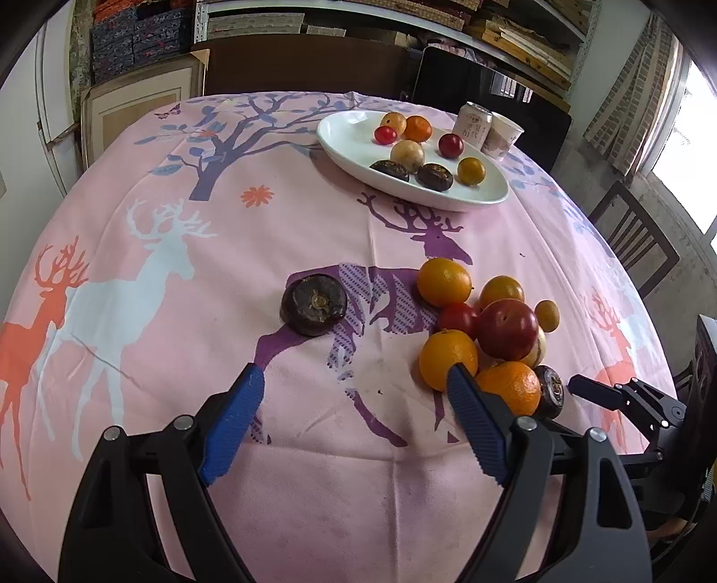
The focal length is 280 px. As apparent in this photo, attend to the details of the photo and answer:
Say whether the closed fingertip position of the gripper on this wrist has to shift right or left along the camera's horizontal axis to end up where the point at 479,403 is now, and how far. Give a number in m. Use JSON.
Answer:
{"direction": "right", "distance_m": 0.045}

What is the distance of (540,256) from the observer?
0.278 m

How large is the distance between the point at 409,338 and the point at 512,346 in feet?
0.228

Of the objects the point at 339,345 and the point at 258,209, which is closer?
the point at 339,345

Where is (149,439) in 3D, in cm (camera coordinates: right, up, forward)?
(-7.0, -4.9, 6.6)

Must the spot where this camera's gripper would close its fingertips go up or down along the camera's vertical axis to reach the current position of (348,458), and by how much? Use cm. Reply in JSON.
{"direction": "down", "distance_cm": 5.2}

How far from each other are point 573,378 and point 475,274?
133 mm

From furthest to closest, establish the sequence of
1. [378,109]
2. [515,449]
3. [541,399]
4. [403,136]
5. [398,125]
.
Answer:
1. [378,109]
2. [403,136]
3. [398,125]
4. [541,399]
5. [515,449]

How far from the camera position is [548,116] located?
0.961m

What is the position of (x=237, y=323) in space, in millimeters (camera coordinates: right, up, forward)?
(-75, -17, 164)

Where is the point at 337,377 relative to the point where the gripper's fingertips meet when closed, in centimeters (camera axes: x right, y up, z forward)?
(-1.0, -1.4, 2.8)

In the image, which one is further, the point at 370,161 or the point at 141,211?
the point at 370,161

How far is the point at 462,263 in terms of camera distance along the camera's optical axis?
9.25 inches

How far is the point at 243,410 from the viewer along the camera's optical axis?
0.095 meters

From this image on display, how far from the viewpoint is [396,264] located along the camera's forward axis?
0.716 feet

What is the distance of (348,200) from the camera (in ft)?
0.838

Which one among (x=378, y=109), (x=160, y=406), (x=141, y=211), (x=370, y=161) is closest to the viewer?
(x=160, y=406)

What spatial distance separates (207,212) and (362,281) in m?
0.155

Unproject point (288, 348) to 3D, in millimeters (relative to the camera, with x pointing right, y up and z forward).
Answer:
(-40, -32, 163)

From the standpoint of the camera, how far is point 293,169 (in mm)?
272

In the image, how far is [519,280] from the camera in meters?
0.242

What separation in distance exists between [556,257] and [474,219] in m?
0.131

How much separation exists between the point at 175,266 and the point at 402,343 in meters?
0.174

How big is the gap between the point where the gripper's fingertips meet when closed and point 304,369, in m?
0.040

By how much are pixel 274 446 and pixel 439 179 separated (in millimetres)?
292

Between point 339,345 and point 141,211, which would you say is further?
point 141,211

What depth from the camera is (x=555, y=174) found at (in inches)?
49.54
